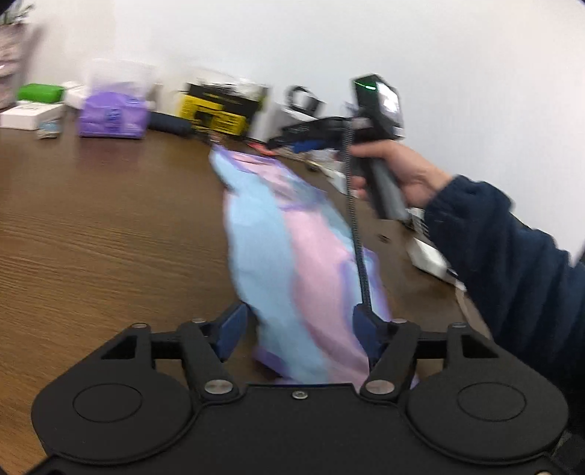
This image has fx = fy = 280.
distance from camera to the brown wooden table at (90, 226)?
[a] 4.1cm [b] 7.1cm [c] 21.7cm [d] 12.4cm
c
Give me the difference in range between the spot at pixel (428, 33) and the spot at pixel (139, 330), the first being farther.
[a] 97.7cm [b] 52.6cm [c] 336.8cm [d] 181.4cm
b
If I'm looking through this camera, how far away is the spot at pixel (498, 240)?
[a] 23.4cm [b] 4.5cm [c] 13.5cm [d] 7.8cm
a
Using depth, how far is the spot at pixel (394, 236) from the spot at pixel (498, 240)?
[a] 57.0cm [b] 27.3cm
b
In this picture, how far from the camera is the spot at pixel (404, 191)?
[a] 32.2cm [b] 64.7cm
a
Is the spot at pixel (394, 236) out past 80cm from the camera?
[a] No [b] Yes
a
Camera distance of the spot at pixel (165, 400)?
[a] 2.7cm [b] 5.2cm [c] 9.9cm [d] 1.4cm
b
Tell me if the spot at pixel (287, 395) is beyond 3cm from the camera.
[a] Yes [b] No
a
